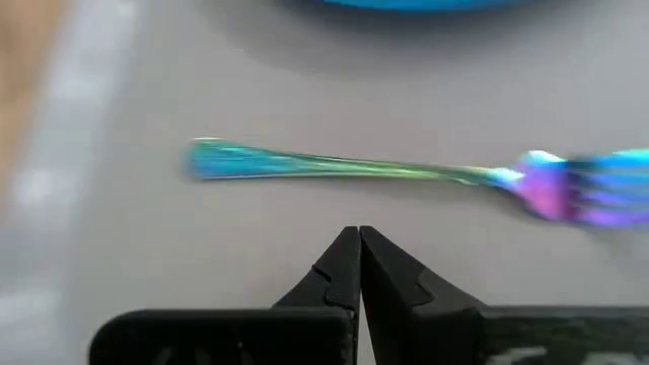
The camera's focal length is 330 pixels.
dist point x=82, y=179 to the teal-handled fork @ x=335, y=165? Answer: 13.2 centimeters
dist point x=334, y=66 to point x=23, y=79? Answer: 19.7 centimeters
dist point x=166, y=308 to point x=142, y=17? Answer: 16.2 centimeters
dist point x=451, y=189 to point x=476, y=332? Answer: 9.4 centimeters
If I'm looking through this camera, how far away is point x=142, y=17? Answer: 18.9 centimeters
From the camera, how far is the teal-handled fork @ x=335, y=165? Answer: 13.8 centimeters
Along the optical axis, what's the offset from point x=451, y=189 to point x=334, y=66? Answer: 2.7 centimeters
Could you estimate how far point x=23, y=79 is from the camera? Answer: 20.2 centimeters
